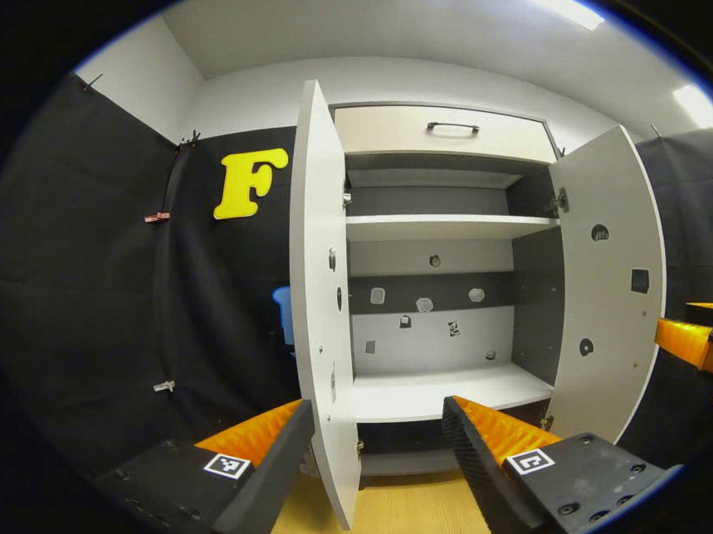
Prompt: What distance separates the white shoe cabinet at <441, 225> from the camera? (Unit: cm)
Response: About 52.4 centimetres.

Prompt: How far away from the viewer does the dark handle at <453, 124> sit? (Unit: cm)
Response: About 47.7 centimetres.

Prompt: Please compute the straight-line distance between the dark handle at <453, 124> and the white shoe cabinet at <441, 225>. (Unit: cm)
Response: About 26.4 centimetres.

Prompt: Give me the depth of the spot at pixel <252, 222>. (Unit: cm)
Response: About 90.4 centimetres.

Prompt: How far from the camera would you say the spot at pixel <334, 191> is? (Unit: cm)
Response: About 37.1 centimetres.

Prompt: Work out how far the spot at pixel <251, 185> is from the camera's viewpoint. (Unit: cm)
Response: About 91.4 centimetres.

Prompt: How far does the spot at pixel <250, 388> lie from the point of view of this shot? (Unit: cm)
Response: About 86.4 centimetres.

